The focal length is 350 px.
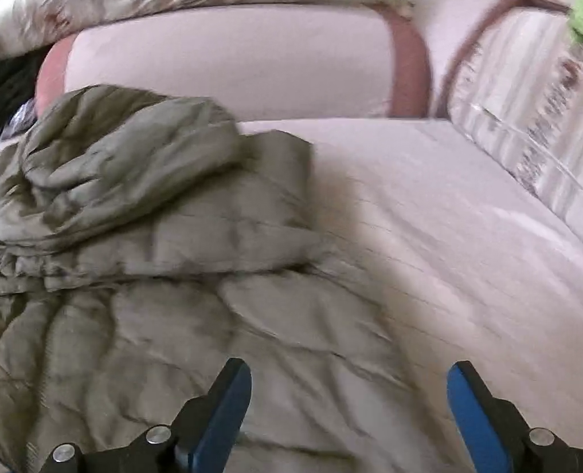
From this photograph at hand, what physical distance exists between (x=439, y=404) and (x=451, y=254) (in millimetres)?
177

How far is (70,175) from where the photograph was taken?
0.244 metres

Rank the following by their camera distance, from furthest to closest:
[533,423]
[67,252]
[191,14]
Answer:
[191,14] → [67,252] → [533,423]

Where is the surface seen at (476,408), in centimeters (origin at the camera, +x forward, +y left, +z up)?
(7.5, -4.8, -4.5)

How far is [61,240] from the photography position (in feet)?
0.801

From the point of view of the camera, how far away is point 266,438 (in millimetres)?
168

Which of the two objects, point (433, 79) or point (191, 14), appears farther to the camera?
point (433, 79)

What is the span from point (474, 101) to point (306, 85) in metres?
0.320

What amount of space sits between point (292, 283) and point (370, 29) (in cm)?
58.2

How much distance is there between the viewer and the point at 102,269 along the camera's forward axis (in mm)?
264

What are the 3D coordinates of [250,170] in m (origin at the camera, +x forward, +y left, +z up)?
(0.312, 0.038, 0.059)

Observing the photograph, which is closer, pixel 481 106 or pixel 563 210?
pixel 563 210

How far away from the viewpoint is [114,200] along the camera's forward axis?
0.252 meters

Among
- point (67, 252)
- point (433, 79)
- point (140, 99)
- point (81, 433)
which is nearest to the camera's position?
point (81, 433)

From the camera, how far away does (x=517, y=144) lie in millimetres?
493

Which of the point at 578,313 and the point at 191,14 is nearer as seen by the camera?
the point at 578,313

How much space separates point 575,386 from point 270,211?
0.312m

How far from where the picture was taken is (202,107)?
13.34 inches

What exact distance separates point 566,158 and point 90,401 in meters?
0.613

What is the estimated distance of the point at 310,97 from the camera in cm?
62.0

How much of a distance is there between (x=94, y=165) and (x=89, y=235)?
0.057 metres

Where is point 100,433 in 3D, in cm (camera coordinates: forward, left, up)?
(16.2, 11.8, -10.9)

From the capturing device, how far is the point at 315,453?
0.160m
